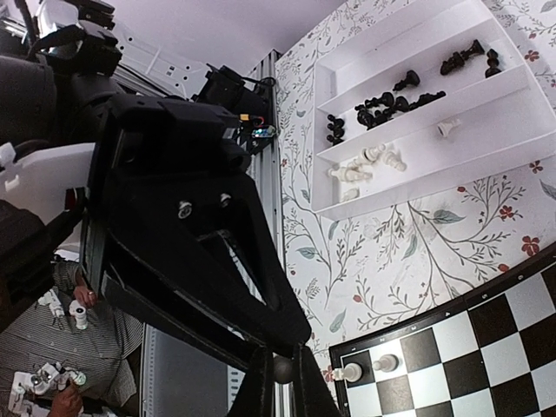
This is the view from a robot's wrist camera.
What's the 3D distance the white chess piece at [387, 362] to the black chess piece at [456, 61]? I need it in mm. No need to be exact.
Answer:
314 millimetres
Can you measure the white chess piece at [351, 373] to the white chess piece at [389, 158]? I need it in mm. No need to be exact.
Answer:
220 millimetres
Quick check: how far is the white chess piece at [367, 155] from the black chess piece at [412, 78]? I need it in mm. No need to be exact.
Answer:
111 millimetres
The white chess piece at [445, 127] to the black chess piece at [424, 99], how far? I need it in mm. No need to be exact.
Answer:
43 millimetres
